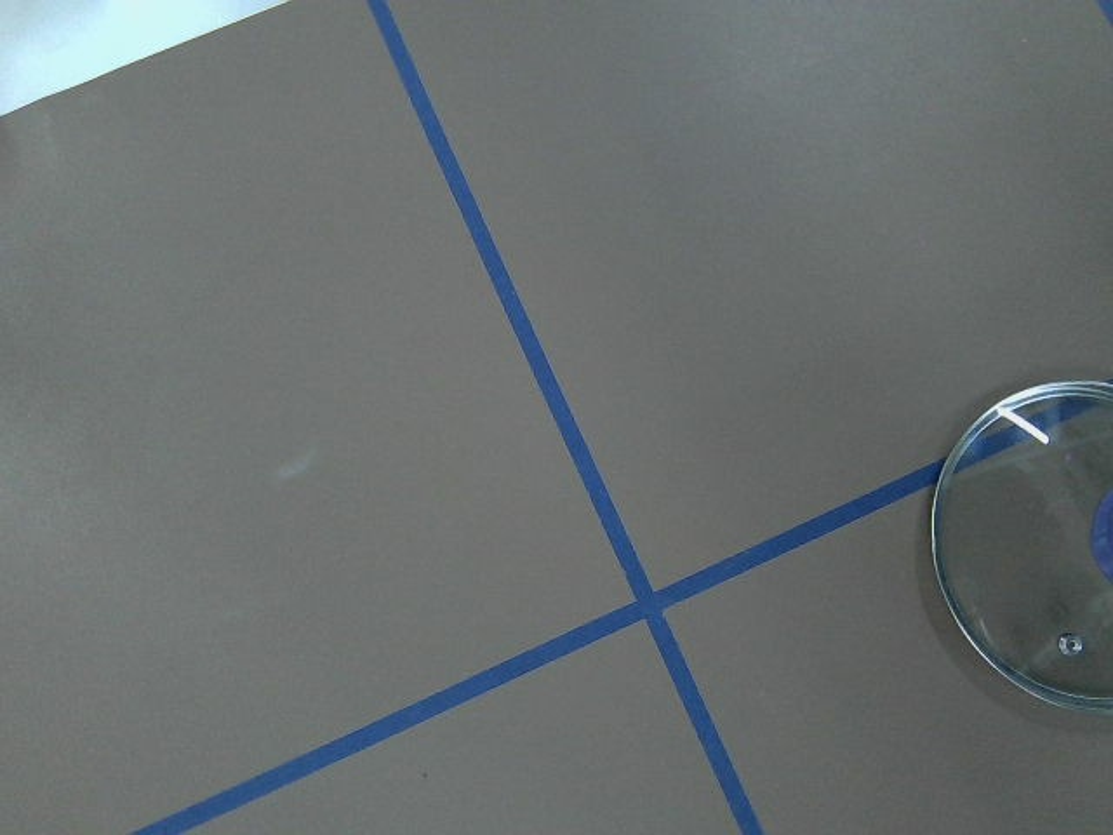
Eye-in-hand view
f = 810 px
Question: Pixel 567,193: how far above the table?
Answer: 0 millimetres

